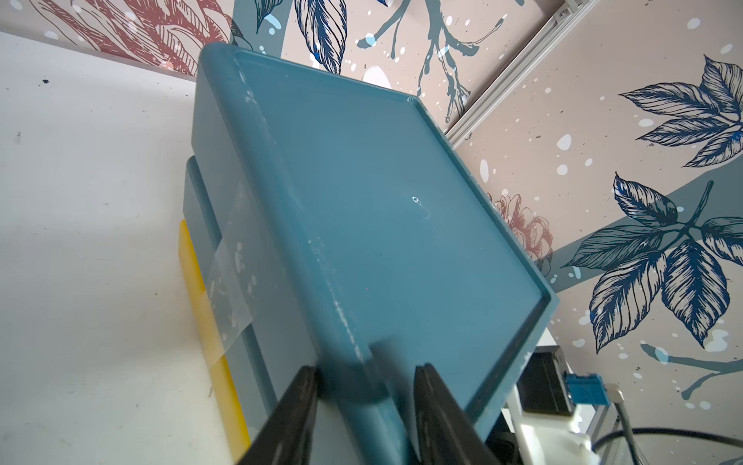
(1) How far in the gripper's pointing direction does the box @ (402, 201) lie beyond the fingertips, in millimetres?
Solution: 88
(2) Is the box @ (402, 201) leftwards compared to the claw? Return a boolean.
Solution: false
